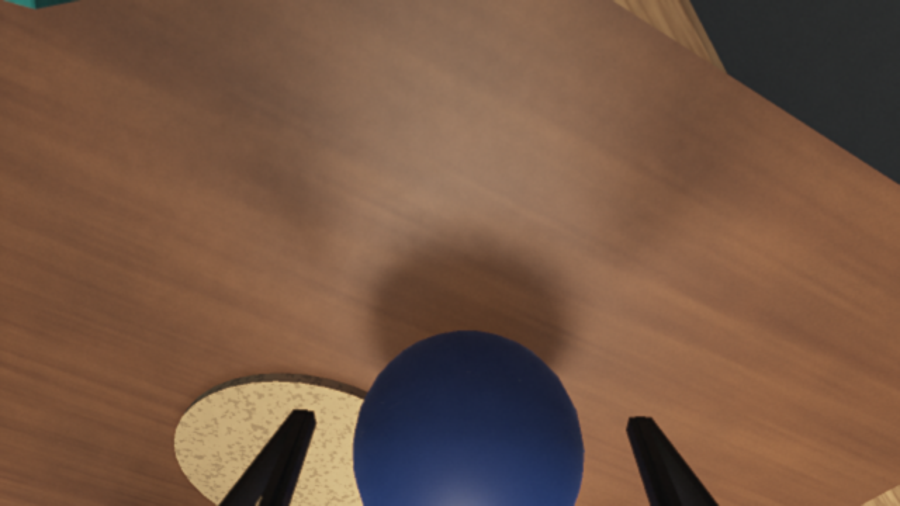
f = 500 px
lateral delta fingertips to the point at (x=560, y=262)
Right by 2.5 cm
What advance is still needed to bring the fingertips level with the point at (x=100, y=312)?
Approximately 4.4 cm
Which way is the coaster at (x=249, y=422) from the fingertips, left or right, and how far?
Left by 7.9 cm
